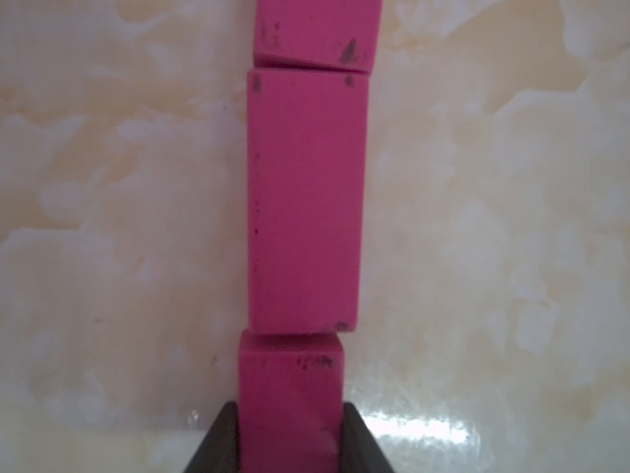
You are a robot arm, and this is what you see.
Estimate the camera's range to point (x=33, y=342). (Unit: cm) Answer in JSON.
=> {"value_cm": 8.0}
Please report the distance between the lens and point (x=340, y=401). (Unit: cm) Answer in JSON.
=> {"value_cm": 7.7}
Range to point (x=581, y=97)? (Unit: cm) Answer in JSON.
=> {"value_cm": 9.7}
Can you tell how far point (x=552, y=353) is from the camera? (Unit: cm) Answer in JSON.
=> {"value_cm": 10.7}
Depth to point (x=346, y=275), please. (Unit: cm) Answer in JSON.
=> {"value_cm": 7.5}
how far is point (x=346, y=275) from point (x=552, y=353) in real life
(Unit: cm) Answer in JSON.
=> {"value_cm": 8.2}
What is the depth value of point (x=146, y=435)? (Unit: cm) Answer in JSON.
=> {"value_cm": 8.9}
